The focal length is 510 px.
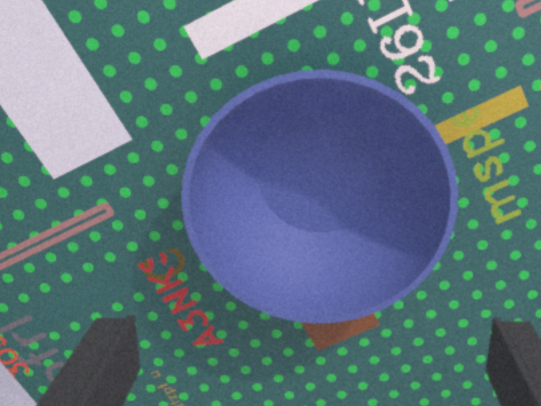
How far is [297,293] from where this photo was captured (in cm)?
23.8

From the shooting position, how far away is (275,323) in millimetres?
280

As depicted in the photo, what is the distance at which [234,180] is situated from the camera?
0.772 feet

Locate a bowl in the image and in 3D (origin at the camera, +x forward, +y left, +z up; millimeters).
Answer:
[319,196], at (243, -24, 3)

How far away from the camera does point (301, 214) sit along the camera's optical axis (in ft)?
0.81

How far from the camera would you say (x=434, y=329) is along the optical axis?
272 mm

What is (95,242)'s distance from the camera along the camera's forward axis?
26.9cm

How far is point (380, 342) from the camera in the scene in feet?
0.92
